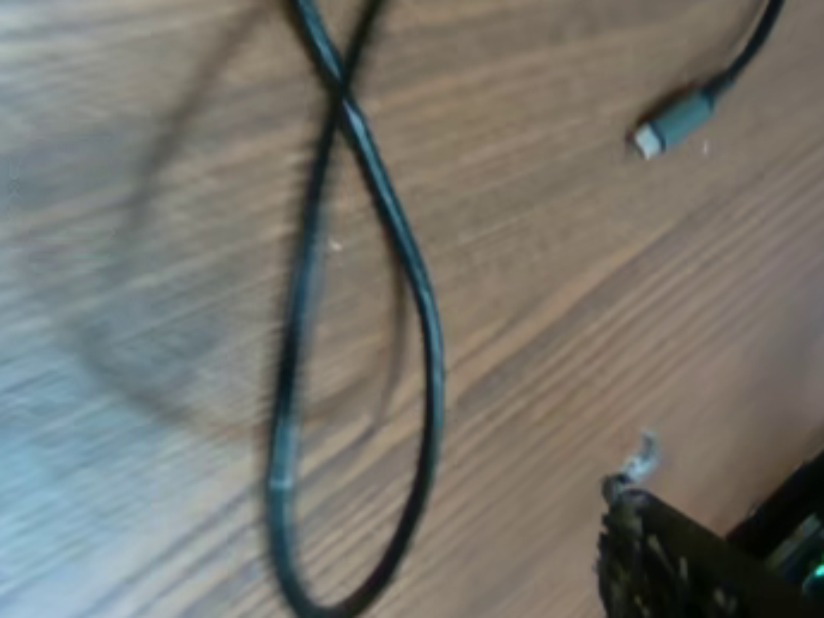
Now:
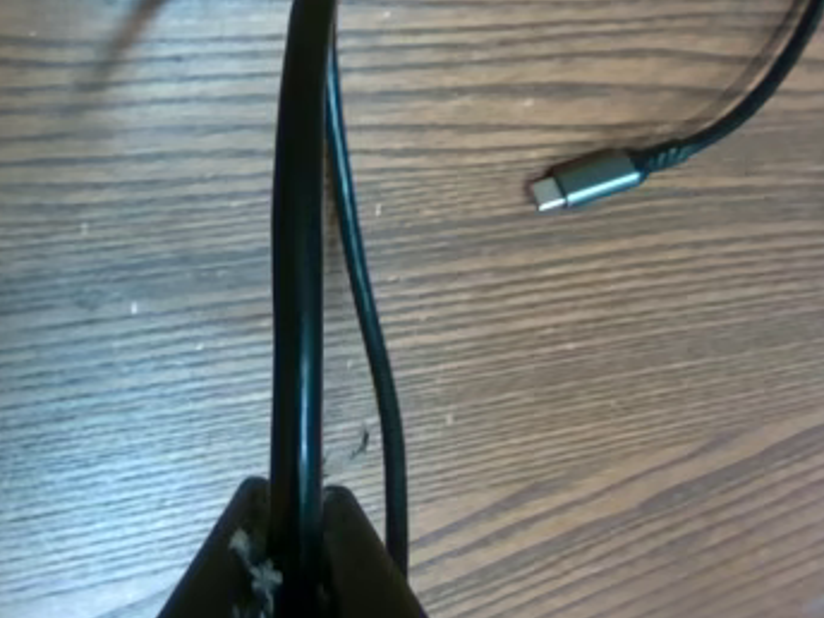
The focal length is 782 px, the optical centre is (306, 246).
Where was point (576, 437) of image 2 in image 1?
[367, 349]
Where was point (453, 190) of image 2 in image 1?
[125, 75]
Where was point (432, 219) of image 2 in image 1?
[104, 121]
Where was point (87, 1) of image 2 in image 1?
out of view
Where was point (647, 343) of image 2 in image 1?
[427, 221]
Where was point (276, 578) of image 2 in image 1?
on the gripper
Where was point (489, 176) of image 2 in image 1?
[172, 47]
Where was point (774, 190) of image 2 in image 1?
[533, 11]
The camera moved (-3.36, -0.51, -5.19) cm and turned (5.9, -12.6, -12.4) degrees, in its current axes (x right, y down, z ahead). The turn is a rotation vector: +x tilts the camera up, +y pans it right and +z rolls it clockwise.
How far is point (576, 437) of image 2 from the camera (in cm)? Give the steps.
In image 1: (367, 349)
Lens distortion: small
Corrected for the turn = (367, 349) rotated by (-5.9, 12.6, 12.4) degrees = (513, 469)
Parallax in x = 513 - 576 = -63 px
Pixels from centre = 513 - 306 = 207 px
Depth = (focal length * move right - pixels from centre * move ahead) / parallax = (782 * (-3.36) - 207 * (-5.19)) / (-63) = (-2627.52 - (-1074.33)) / (-63) = -1553.19 / (-63) = 24.7 cm
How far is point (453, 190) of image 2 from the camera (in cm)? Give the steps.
In image 1: (125, 75)
Lens distortion: small
Corrected for the turn = (125, 75) rotated by (-5.9, 12.6, 12.4) degrees = (331, 145)
Parallax in x = 331 - 453 = -122 px
Pixels from centre = 331 - 306 = 25 px
Depth = (focal length * move right - pixels from centre * move ahead) / parallax = (782 * (-3.36) - 25 * (-5.19)) / (-122) = (-2627.52 - (-129.75)) / (-122) = -2497.77 / (-122) = 20.5 cm
